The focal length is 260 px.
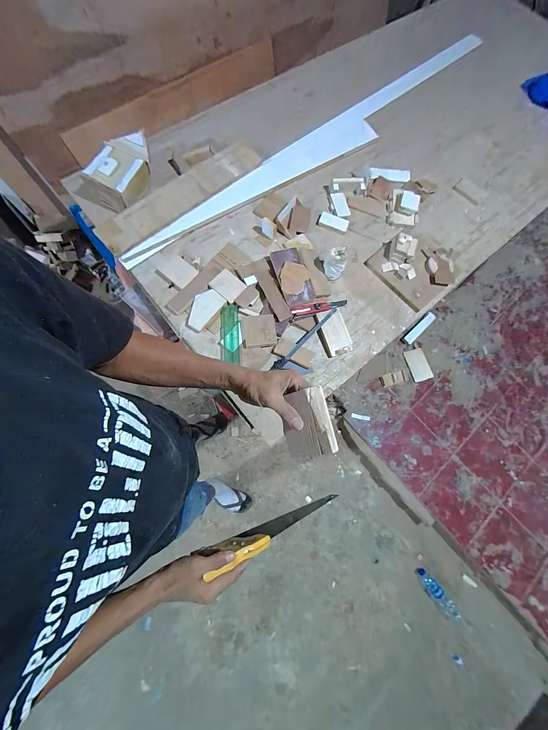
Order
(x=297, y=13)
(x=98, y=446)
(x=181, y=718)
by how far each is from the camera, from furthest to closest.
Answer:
(x=297, y=13), (x=181, y=718), (x=98, y=446)

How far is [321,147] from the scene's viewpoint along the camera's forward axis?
0.946 metres

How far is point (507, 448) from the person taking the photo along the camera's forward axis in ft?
4.308

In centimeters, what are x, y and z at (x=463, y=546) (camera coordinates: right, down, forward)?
(87.2, 83.6, 118.1)

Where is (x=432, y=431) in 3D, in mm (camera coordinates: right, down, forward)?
(816, 343, 1315)

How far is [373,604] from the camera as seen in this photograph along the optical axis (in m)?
1.195

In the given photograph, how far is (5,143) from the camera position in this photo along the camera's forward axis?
3.213 ft

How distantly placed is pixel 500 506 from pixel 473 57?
6.837 feet

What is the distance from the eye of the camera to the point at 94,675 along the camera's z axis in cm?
100.6

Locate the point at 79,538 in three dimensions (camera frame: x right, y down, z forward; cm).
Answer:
(-16.6, 14.8, 21.9)

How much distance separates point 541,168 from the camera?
3.362 ft

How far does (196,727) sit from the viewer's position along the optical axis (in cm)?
103.7

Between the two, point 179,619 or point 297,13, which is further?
point 297,13

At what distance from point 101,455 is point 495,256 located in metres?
2.160

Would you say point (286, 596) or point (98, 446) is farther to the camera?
point (286, 596)

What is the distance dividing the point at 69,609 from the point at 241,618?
53.11 inches

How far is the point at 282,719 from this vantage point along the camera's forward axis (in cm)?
108.8

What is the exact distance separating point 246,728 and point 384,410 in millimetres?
1460

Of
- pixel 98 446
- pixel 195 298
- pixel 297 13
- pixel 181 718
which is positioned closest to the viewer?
pixel 98 446

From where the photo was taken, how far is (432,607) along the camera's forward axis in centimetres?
117.8

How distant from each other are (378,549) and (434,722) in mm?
583

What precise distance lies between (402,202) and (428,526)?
4.728 feet
